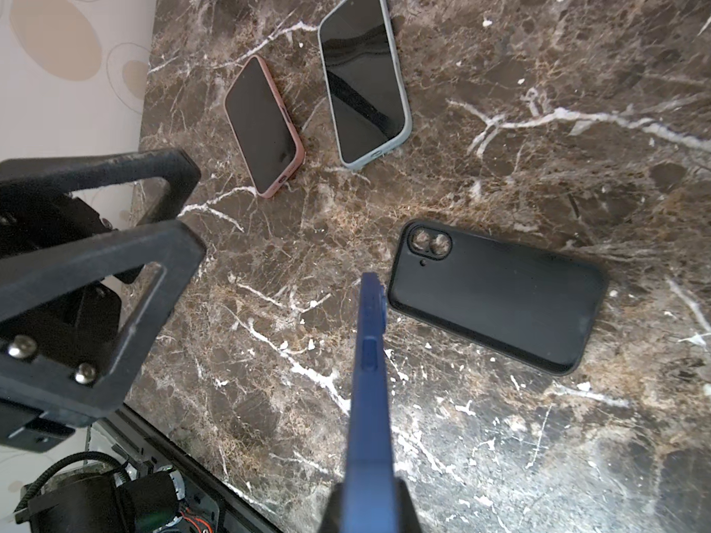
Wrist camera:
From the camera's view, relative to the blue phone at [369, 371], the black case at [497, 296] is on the right.
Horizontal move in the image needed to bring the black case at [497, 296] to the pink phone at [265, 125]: left.
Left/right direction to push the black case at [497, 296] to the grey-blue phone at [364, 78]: left.
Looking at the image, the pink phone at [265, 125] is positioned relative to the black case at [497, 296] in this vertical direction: up.
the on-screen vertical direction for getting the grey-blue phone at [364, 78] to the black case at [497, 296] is down
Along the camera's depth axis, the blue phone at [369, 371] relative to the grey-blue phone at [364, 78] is closer.
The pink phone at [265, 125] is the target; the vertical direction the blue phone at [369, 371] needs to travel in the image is up.
